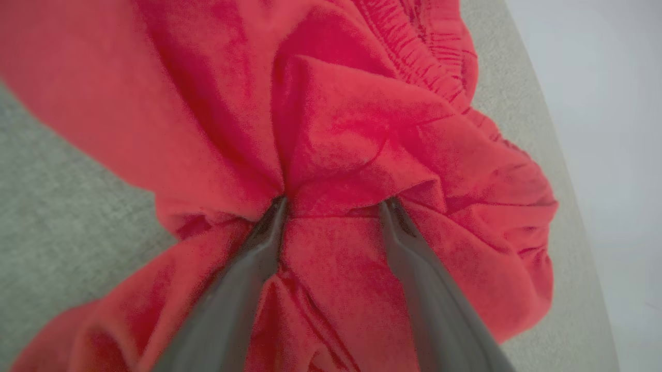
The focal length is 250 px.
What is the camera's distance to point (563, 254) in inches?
7.21

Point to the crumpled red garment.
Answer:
(362, 119)

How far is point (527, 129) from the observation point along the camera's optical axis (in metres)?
0.161

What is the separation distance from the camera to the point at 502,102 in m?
0.149

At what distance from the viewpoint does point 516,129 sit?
156 millimetres

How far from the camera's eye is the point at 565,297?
0.183 metres

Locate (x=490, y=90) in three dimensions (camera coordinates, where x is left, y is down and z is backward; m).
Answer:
(-0.094, -0.063, -0.144)

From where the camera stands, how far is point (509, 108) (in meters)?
0.152

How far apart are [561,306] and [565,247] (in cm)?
4.5

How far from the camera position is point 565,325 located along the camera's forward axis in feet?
0.603

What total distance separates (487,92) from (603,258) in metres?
0.259

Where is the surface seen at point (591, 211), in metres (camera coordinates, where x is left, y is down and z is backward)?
(-0.252, 0.014, -0.231)

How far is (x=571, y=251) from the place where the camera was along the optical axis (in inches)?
7.55

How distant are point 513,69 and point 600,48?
22.2cm

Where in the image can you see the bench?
(51, 206)
